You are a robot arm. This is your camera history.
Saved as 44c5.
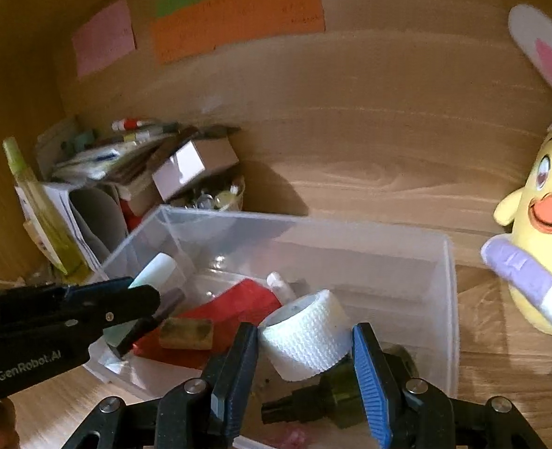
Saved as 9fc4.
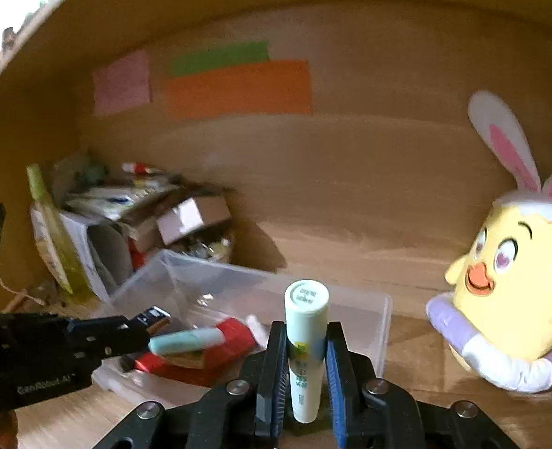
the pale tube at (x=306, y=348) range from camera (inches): 4
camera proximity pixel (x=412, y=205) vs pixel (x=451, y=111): pixel (x=451, y=111)
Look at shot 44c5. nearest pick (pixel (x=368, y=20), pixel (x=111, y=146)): pixel (x=368, y=20)
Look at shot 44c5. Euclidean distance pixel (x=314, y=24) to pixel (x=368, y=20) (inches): 2
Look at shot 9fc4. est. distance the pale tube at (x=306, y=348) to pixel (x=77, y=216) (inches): 14
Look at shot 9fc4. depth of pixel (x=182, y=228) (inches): 14
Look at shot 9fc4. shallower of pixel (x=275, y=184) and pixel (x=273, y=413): pixel (x=273, y=413)
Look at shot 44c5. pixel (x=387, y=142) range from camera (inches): 11
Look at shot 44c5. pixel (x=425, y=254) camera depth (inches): 7
